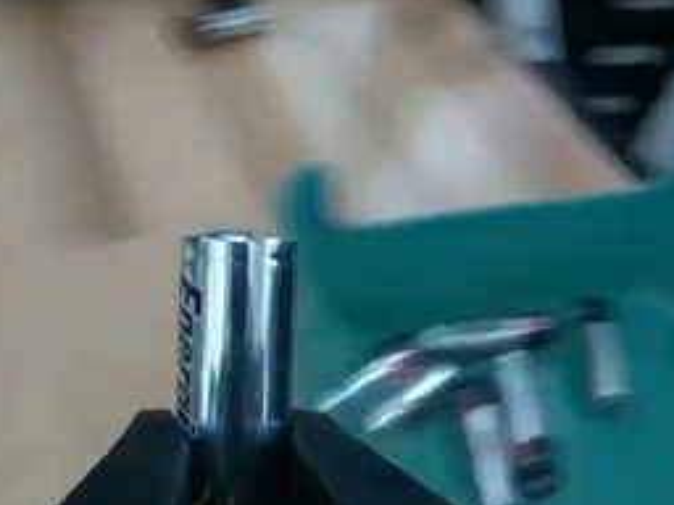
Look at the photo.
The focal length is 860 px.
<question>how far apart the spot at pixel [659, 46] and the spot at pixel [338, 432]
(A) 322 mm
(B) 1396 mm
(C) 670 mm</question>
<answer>(C) 670 mm</answer>
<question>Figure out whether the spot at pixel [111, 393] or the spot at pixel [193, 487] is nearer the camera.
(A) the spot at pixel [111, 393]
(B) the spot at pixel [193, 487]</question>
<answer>(B) the spot at pixel [193, 487]</answer>
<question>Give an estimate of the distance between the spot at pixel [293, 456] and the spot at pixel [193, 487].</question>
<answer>13 mm</answer>
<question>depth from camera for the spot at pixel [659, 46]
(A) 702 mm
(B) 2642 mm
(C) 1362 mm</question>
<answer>(A) 702 mm</answer>
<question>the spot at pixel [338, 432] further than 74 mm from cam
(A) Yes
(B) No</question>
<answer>(A) Yes</answer>
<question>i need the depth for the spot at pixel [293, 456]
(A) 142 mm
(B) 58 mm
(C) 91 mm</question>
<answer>(C) 91 mm</answer>
